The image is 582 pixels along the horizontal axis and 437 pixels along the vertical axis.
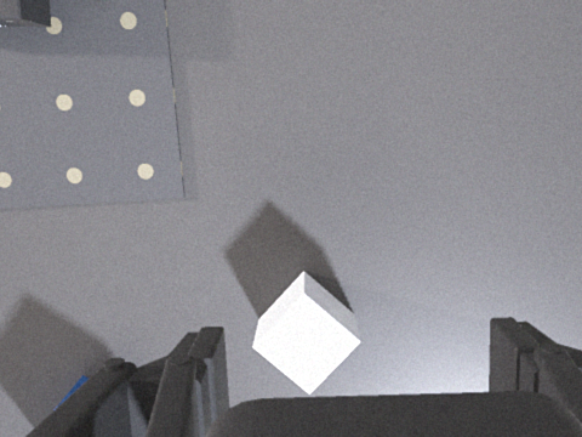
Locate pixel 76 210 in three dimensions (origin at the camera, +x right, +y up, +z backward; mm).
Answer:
(-100, 4, -277)

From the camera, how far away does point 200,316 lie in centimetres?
28.5

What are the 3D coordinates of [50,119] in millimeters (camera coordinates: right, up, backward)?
(-108, 44, -266)

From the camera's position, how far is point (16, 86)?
264 mm

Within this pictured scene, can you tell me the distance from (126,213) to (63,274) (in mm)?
44

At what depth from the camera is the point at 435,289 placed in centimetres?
27.9

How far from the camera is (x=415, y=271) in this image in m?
0.278

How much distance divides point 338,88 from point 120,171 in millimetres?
106

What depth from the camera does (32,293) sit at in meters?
0.286

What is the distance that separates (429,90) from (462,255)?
78 mm

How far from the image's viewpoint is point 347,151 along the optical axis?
268 millimetres

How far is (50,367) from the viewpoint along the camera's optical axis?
0.961 feet

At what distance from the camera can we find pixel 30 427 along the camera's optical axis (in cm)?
30.0

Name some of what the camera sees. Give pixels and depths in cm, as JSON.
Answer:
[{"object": "cube", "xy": [307, 333], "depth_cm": 25.1}]

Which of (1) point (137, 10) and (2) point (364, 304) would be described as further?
(2) point (364, 304)

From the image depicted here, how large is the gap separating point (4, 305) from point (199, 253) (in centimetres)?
9.9
